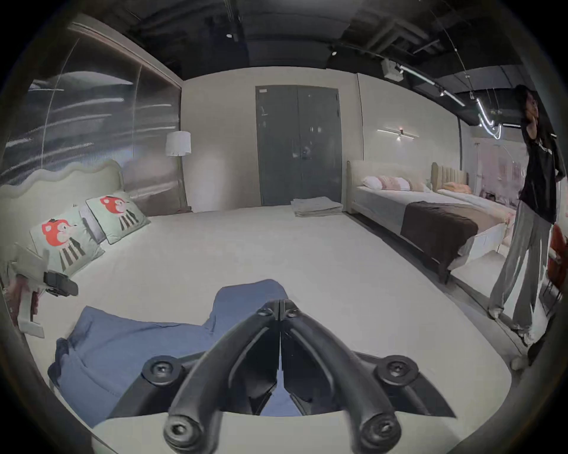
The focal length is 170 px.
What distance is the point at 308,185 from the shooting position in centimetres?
282.4

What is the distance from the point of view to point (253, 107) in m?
2.30

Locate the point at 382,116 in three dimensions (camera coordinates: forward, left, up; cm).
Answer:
(239.8, -188.6, 214.4)

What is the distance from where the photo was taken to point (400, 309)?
298mm

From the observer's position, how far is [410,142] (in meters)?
2.57

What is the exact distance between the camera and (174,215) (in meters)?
1.23

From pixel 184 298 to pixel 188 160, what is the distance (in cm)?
287.4

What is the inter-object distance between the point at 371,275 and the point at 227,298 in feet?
1.29

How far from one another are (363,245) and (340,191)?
8.198ft

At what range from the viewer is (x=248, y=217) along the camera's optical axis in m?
1.04

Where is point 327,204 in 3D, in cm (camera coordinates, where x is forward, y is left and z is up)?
(106.2, -28.1, 15.1)

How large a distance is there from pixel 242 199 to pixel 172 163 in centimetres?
135.3

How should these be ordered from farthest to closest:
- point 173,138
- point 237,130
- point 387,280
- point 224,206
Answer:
point 224,206 → point 237,130 → point 173,138 → point 387,280

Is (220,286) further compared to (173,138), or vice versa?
(173,138)

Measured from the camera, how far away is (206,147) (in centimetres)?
244.3

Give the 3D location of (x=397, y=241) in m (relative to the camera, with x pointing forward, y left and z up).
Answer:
(1.678, -1.326, -0.153)

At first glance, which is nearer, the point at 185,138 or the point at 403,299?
the point at 403,299

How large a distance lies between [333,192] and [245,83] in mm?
2529

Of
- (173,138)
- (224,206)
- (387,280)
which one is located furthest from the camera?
(224,206)

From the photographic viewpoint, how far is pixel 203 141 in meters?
2.40

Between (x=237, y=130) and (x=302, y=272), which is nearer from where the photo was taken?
(x=302, y=272)

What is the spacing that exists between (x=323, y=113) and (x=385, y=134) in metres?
1.28

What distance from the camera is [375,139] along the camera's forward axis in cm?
255.8
